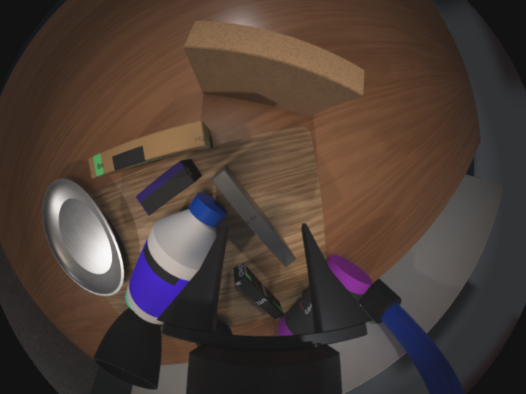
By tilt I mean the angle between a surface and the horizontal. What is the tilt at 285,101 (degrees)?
around 90 deg

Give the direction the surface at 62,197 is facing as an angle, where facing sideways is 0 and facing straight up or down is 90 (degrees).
around 68 deg

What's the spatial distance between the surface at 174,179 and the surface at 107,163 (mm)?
around 58 mm

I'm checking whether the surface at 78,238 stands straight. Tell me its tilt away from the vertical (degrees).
around 90 deg

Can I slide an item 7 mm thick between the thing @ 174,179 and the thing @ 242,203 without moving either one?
yes

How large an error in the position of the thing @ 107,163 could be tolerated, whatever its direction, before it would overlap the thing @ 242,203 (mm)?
around 20 mm

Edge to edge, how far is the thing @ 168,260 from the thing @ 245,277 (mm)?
around 31 mm

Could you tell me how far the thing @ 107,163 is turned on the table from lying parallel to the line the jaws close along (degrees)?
around 8 deg

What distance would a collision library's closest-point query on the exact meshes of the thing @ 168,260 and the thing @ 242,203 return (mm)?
around 10 mm

